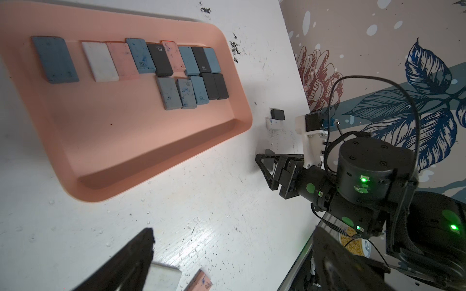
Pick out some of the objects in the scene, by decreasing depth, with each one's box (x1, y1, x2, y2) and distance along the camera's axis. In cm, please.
1. black rectangular block: [271, 109, 285, 120], 42.7 cm
2. white rectangular block: [266, 118, 283, 130], 40.3 cm
3. black rectangular block: [213, 73, 229, 99], 31.6 cm
4. blue rectangular block: [204, 47, 221, 73], 31.3 cm
5. black rectangular block: [200, 73, 219, 100], 30.1 cm
6. black rectangular block: [191, 46, 211, 73], 29.6 cm
7. blue rectangular block: [190, 76, 209, 105], 28.4 cm
8. blue rectangular block: [178, 46, 200, 76], 28.2 cm
9. blue rectangular block: [176, 79, 197, 109], 26.6 cm
10. pink rectangular block: [161, 41, 186, 72], 26.5 cm
11. black rectangular block: [147, 43, 173, 77], 24.8 cm
12. blue rectangular block: [157, 77, 182, 110], 24.7 cm
13. blue rectangular block: [126, 38, 156, 73], 23.2 cm
14. pink rectangular block: [106, 42, 139, 80], 21.7 cm
15. white rectangular block: [143, 262, 182, 291], 20.6 cm
16. white rectangular block: [82, 42, 119, 82], 20.1 cm
17. pink plastic tray: [0, 2, 252, 202], 19.7 cm
18. blue rectangular block: [32, 36, 79, 84], 17.7 cm

